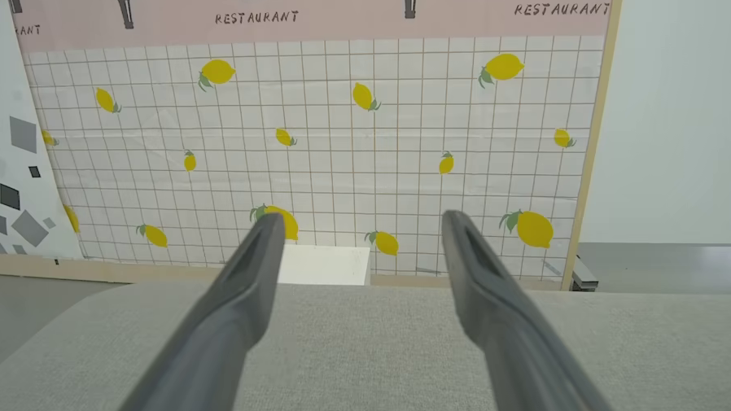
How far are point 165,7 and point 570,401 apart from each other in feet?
3.160

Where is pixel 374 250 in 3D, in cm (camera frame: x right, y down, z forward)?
(1.9, 10.8, 98.1)

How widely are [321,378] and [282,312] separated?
105 millimetres

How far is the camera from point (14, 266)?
1126 mm

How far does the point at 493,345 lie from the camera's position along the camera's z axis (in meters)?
0.079

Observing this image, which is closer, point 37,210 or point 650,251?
point 37,210

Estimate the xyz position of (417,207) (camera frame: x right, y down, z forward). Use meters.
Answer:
(0.118, 0.002, 0.929)

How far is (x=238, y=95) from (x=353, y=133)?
10.46 inches

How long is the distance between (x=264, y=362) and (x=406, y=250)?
2.186 ft

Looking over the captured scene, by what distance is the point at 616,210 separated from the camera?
1081 millimetres

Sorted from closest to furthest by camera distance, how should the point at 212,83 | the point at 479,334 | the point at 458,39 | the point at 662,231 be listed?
1. the point at 479,334
2. the point at 458,39
3. the point at 212,83
4. the point at 662,231

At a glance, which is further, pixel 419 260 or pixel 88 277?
pixel 88 277

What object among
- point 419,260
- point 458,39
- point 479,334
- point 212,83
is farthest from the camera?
point 419,260

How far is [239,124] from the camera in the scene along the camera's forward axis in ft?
2.886

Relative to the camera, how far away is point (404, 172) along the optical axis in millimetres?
898

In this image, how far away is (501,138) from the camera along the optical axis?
2.801 ft

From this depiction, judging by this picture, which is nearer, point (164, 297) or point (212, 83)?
point (164, 297)

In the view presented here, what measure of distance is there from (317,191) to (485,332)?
862 millimetres

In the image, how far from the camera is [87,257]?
3.515 ft

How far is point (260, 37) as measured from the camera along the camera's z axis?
803 mm

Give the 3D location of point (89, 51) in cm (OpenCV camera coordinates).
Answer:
(-62.0, -34.6, 83.5)

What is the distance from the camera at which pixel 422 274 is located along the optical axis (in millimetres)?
996

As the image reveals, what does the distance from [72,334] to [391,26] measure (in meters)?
0.722
